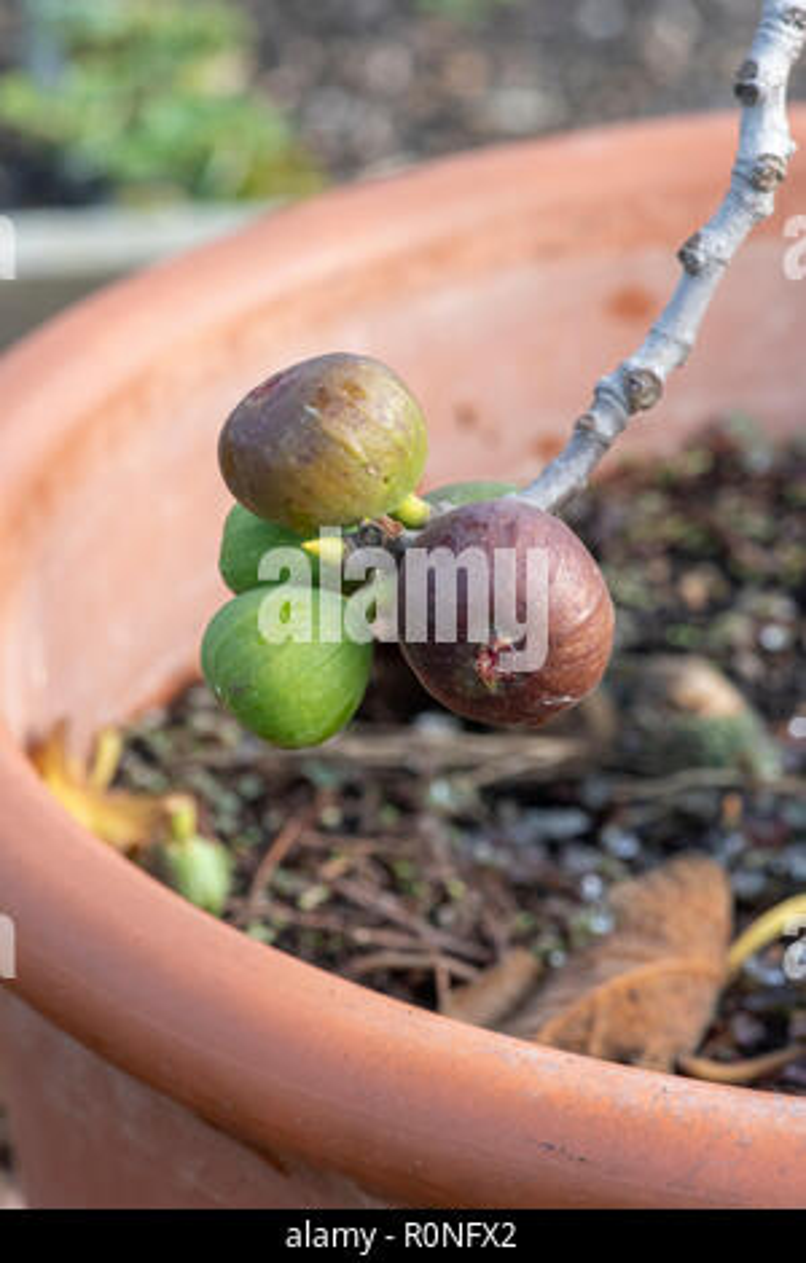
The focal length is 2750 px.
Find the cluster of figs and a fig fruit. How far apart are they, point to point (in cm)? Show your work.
Cluster of figs: pixel (353, 485), depth: about 52.6 cm
Fig fruit: pixel (495, 646), depth: about 51.5 cm
Gap across the image: about 4.1 cm
Depth gap = 52.6 - 51.5 = 1.1 cm
Straight-line distance = sqrt(gap across the image^2 + depth gap^2) = sqrt(4.1^2 + 1.1^2) = 4.2 cm
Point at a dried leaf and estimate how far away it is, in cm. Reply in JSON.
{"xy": [643, 971], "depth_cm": 74.6}
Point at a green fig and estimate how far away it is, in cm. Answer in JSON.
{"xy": [323, 444], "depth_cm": 52.3}
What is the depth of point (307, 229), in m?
0.941
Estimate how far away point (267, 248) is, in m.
0.930
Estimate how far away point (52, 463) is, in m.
0.835
